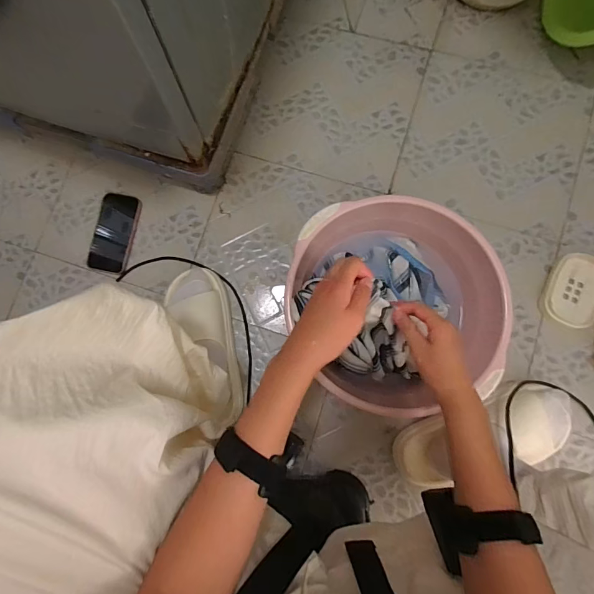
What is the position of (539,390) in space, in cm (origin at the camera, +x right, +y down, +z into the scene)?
(35.7, 13.7, 59.2)

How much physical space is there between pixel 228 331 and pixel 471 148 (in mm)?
541

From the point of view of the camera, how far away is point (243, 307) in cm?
66.3

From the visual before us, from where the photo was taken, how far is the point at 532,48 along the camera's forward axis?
692mm

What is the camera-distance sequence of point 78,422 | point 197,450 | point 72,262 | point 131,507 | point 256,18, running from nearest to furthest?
point 78,422
point 131,507
point 197,450
point 256,18
point 72,262

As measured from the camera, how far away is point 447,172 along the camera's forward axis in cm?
68.7

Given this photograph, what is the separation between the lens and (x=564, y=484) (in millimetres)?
404

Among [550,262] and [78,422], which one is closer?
[78,422]

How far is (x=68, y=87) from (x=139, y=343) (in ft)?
1.34

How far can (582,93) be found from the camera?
681mm

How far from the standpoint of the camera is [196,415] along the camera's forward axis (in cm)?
38.3

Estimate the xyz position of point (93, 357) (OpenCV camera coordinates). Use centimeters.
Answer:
(-18.1, 5.3, 32.4)

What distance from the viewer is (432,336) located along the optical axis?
1.433 feet

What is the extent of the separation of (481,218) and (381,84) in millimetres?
308

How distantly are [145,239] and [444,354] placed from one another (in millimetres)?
533

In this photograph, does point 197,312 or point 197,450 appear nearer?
point 197,450

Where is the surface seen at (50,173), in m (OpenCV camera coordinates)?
(-0.477, -0.238, 0.680)

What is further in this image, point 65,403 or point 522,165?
point 522,165

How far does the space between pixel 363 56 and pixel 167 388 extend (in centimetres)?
68.6

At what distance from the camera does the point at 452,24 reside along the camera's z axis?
0.70 m

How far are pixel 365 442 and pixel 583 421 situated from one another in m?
0.34

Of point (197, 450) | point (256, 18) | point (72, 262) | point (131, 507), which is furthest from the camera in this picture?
point (72, 262)

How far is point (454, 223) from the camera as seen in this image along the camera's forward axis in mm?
552
